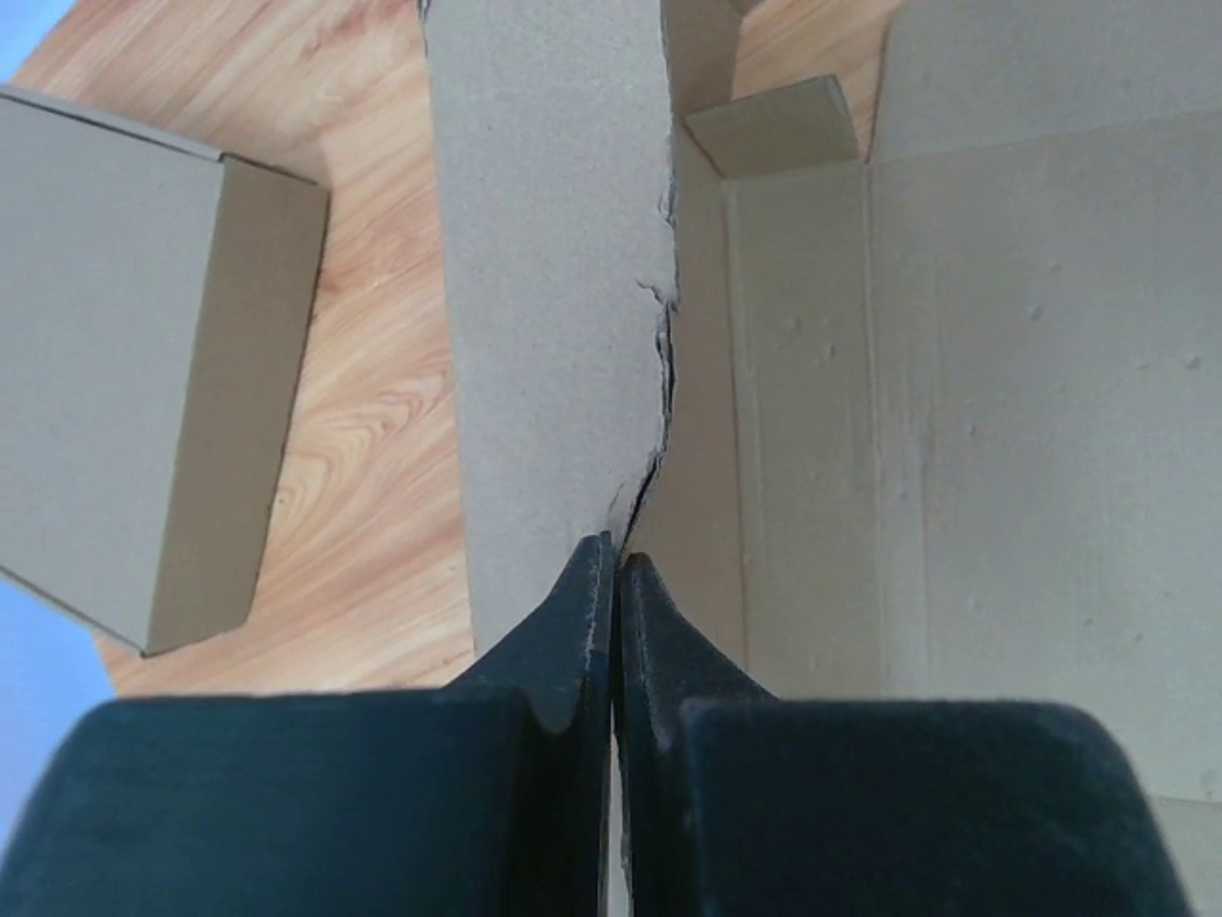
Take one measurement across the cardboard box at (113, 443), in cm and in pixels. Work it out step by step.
Actual size: about 25.8 cm
Endpoints: (83, 618), (167, 134)
Size in pixels = sqrt((167 - 83)^2 + (618 - 134)^2) = 491 px
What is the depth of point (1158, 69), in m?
0.261
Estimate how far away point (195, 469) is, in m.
0.376
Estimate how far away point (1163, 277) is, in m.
0.265
